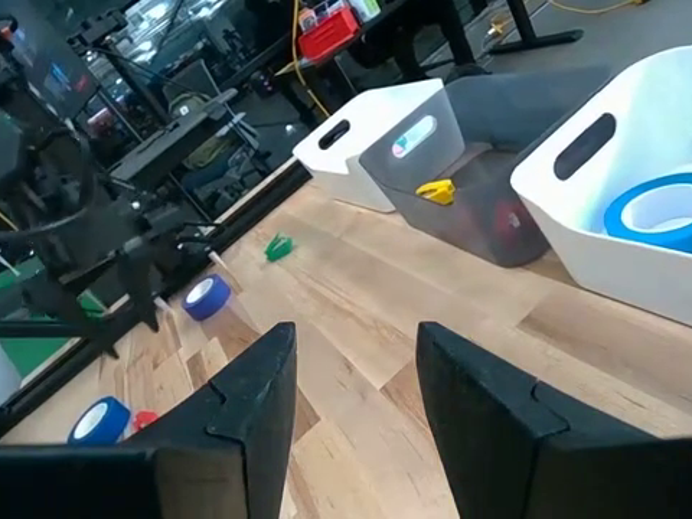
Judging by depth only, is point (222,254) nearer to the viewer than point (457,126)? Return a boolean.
false

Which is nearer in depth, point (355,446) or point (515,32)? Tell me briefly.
Comparing how far point (355,446) and point (515,32) are from the camera, the nearer is point (355,446).

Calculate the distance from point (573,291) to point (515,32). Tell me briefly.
The distance of point (573,291) from point (515,32) is about 376.4 centimeters.

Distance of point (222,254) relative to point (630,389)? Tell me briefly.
The real-world distance between point (630,389) and point (222,254) is approximately 59.6 centimeters.

